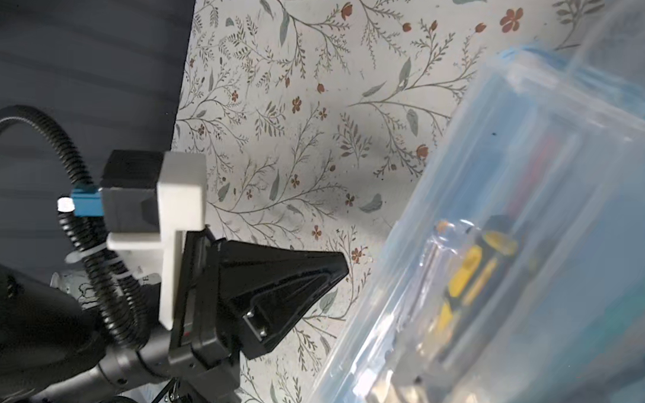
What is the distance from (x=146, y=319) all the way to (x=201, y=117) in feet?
1.315

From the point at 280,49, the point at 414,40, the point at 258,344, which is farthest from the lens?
the point at 280,49

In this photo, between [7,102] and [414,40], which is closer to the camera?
[414,40]

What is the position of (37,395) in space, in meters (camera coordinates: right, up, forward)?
(-0.170, -0.110, 0.256)

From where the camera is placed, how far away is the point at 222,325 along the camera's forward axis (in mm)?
230

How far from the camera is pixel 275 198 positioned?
1.524ft

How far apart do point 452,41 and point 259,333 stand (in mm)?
250

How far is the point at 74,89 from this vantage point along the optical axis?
1.977 feet

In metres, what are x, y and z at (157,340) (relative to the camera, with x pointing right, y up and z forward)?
(-0.096, -0.077, 0.246)

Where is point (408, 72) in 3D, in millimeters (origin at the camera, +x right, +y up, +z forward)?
(75, 104, 340)

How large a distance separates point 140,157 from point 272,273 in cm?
9.6

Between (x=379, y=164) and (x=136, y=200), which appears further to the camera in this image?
(x=379, y=164)

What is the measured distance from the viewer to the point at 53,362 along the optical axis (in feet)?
0.742

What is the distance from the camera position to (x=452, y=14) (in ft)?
1.022

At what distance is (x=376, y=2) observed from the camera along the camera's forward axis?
36.9 centimetres

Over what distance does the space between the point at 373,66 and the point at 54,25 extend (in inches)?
18.02

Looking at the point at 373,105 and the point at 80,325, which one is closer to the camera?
the point at 80,325

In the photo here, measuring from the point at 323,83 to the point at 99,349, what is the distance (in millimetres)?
291

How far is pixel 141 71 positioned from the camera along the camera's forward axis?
65.4 centimetres

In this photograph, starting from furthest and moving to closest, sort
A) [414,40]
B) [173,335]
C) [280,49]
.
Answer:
1. [280,49]
2. [414,40]
3. [173,335]

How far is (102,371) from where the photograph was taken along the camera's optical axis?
251mm

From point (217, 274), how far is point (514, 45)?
249 mm

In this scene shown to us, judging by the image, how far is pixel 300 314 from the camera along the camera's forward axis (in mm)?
272
